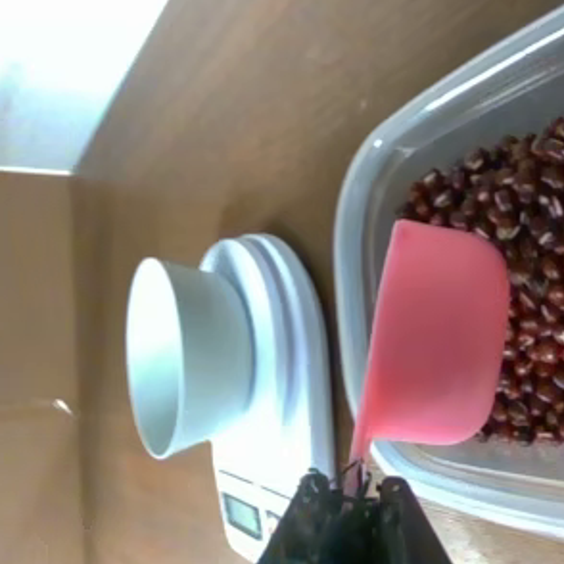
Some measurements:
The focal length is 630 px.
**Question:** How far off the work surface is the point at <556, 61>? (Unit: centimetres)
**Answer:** 6.5 cm

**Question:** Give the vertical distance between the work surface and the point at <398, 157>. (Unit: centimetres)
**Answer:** 6.7 cm

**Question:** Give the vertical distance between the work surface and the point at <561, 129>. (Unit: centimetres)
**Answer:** 4.9 cm

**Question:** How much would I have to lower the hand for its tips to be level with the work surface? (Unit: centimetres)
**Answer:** 13.6 cm

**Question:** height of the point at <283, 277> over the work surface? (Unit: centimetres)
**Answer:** 2.5 cm

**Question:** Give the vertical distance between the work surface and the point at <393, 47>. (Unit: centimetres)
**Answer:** 0.0 cm

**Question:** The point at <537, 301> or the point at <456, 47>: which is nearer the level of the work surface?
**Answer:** The point at <456, 47>

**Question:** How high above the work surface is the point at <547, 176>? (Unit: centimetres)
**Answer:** 4.9 cm

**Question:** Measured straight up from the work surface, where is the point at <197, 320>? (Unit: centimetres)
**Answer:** 7.5 cm

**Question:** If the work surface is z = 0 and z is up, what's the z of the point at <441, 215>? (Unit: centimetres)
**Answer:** 5.4 cm

